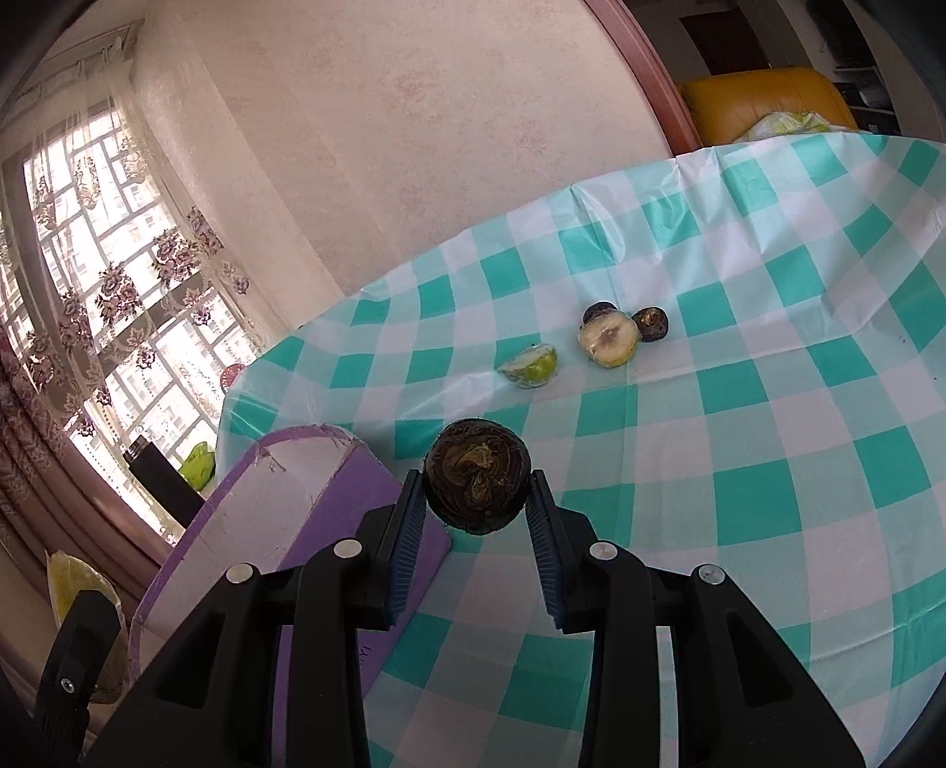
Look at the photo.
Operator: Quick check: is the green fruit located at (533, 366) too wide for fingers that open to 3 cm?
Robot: yes
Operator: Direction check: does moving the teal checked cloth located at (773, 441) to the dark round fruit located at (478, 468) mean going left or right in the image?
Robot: left
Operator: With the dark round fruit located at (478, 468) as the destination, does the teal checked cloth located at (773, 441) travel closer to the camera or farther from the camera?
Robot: closer
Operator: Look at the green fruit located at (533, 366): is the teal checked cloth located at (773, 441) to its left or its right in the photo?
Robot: right
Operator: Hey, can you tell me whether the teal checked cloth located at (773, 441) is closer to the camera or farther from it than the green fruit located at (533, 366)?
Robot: closer
